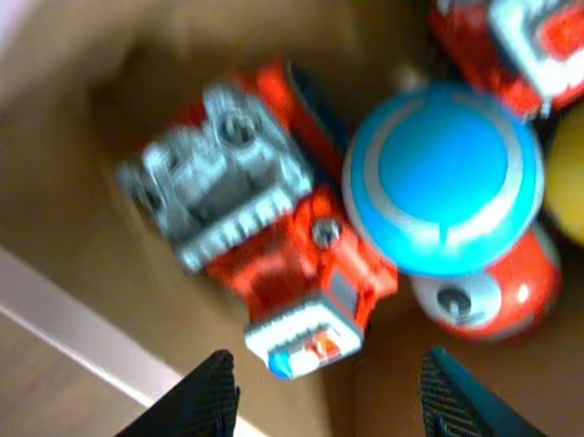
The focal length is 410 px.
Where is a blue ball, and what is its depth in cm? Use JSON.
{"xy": [444, 174], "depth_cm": 10.2}
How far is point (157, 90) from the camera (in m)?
0.170
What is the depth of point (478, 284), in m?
0.145
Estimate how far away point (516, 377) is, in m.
0.155
